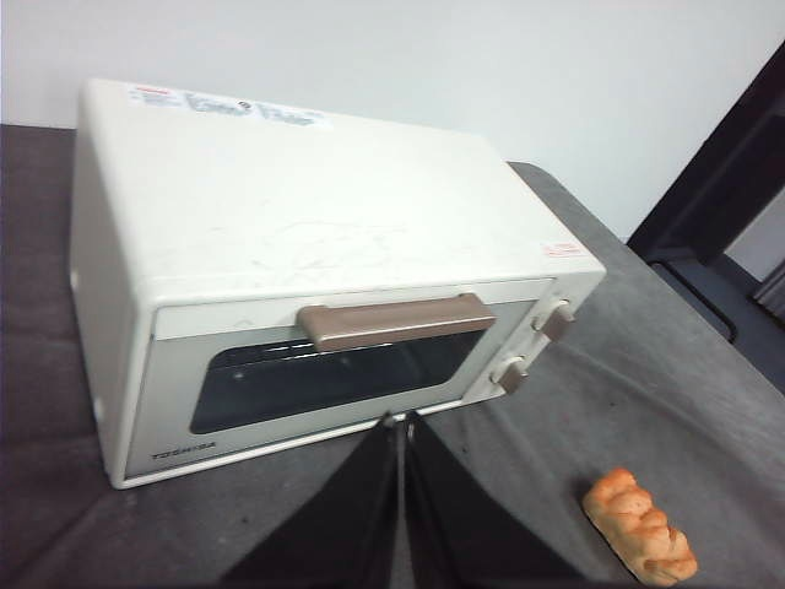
**Would you say the oven at x=306, y=259 is less than 10 cm from the gripper's fingertips? Write 1 for yes and 0 for no.**
0

